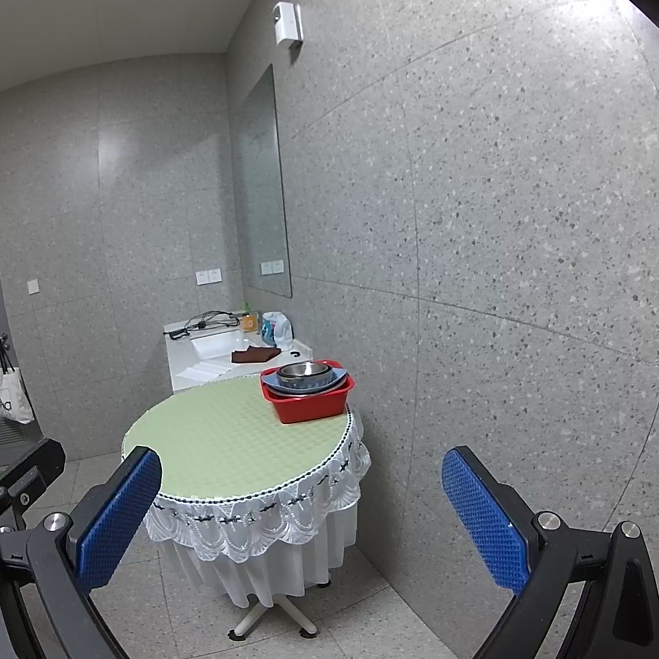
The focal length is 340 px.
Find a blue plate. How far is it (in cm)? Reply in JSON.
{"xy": [271, 379], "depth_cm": 85.7}
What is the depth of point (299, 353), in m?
1.540
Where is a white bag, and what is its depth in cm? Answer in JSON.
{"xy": [14, 404], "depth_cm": 172.9}
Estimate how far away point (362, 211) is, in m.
0.904
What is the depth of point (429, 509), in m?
0.881
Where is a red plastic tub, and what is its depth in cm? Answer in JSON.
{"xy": [326, 404], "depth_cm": 80.2}
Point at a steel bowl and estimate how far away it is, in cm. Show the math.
Location: (305, 374)
Edge pixels: (277, 375), (333, 375)
Size in the image = 333 − 277 = 56 px
Real size ≈ 13.5 cm
Depth = focal length × real size ÷ size in the image = 340 × 13.5 ÷ 56 = 82.0 cm
